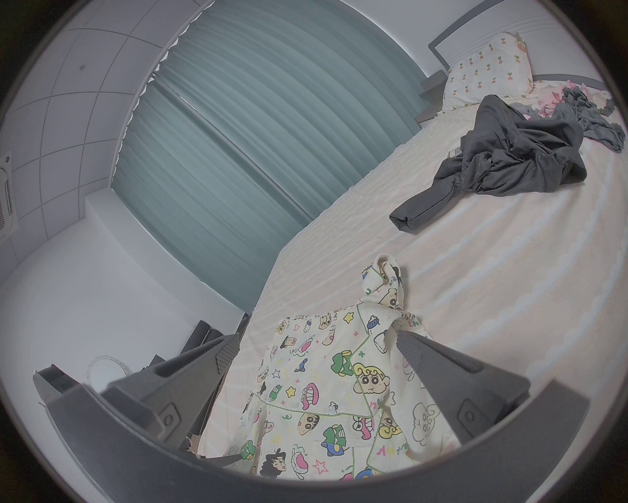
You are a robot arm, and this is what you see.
Identify the one closer to the camera: the spot at pixel (450, 314) or the spot at pixel (323, 148).
spot at pixel (450, 314)
Is the spot at pixel (442, 318) more in the foreground than the spot at pixel (395, 184)? Write 1 for yes and 0 for no.
1
Who is nearer to the camera, the spot at pixel (343, 327) or the spot at pixel (281, 242)?
spot at pixel (343, 327)
Please tell me the depth of the spot at pixel (250, 220) as seen from the camera. Report lengths in millimeters. No need to be exact.
1590
Measure how far the spot at pixel (250, 220) and the spot at pixel (450, 314) are from each other. Report lengths in millimeters. No need to be exact.
1667
Can you estimate how far the spot at pixel (281, 242) is from the spot at pixel (323, 148), in millimeters? No need to be exact.
952
